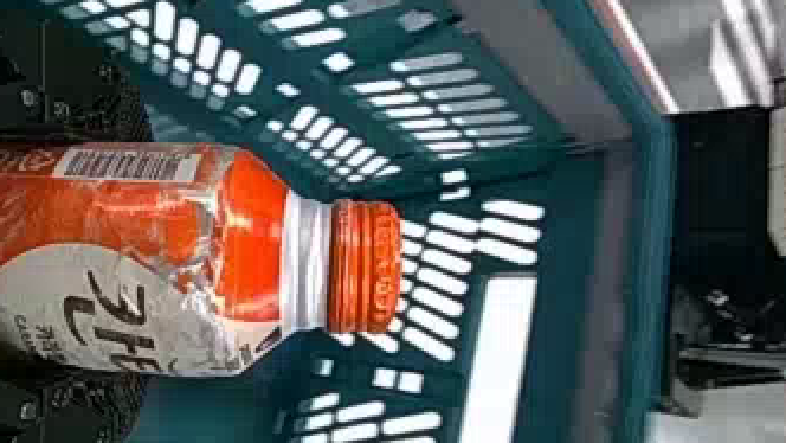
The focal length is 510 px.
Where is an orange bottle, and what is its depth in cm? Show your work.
Position in the image: (117, 257)
Edges: (152, 370), (156, 145)
Apparent size = √((156 − 152)² + (370 − 145)²) = 225 px
Physical size ≈ 6.2 cm
Depth = focal length × physical size / apparent size = 510 × 6.2 / 225 = 14.1 cm
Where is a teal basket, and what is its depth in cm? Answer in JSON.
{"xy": [451, 427], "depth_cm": 28.7}
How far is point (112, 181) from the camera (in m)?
0.14
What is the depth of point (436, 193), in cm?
36.7
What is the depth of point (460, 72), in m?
0.25
